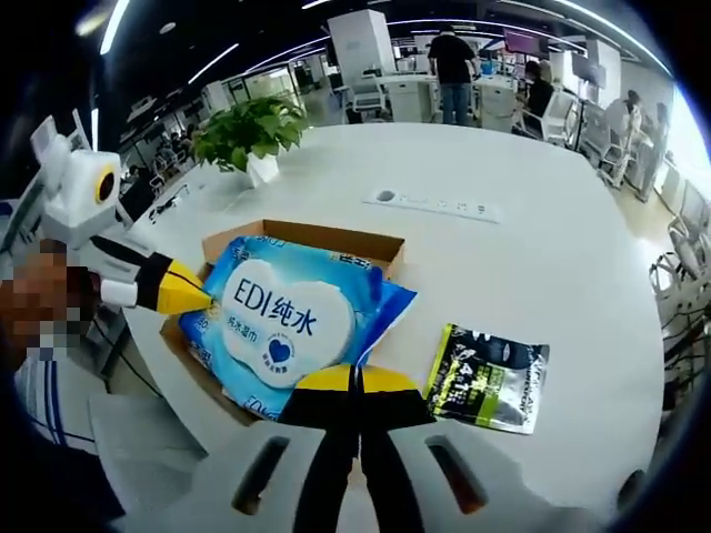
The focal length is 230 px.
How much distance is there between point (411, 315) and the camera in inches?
12.24

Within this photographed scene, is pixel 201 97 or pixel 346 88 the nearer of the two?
pixel 346 88

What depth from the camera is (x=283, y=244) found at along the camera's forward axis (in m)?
0.164

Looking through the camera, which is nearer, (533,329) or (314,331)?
(314,331)

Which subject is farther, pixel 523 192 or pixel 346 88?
pixel 346 88

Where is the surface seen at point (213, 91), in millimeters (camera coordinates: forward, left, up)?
(4234, 3915, 4705)

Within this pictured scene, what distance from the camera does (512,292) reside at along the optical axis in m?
0.292

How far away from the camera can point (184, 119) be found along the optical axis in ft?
13.930

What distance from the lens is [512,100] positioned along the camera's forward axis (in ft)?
5.696

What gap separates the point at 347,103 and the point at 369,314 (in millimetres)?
3903

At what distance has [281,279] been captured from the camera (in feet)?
0.491

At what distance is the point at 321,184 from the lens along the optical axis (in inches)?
24.09

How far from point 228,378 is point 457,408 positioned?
0.775ft

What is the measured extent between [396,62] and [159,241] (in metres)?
5.759

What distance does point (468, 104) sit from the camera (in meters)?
2.002

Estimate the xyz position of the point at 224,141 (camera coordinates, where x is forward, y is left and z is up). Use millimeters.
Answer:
(528, 375, 346)

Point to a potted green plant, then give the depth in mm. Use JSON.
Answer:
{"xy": [250, 133], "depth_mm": 544}

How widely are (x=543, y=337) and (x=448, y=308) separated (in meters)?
0.154
